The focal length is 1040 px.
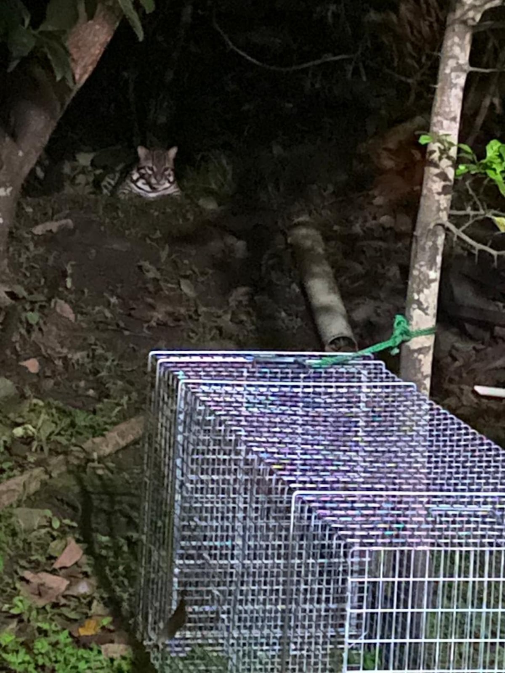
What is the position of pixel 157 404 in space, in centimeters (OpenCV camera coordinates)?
(-24, 17, 269)

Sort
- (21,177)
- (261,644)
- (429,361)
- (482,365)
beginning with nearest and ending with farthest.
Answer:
(261,644), (429,361), (21,177), (482,365)

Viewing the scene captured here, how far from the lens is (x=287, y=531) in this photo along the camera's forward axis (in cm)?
231

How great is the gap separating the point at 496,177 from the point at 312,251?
9.04 ft

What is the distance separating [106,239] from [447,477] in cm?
407

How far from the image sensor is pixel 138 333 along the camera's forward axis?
5.19 m

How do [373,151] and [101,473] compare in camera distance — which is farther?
[373,151]

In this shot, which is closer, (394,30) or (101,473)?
(101,473)

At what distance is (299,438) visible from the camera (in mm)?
2229

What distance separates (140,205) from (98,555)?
11.6 feet

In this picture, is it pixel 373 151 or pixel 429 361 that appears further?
pixel 373 151

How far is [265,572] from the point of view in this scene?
235 centimetres

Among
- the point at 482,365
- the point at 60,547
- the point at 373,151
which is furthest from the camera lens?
the point at 373,151

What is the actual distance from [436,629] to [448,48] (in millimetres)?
1404

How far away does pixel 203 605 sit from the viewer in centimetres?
251

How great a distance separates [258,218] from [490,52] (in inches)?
65.8

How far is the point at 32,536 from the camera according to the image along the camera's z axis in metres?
3.39

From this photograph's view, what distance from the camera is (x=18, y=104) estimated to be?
384cm

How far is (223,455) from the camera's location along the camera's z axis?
2352mm

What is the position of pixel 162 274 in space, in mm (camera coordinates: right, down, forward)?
(-494, -342, 5711)

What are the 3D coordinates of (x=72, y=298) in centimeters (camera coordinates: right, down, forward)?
(-92, -19, 534)

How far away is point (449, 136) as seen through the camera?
2592 mm

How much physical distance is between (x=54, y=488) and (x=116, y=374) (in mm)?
1142
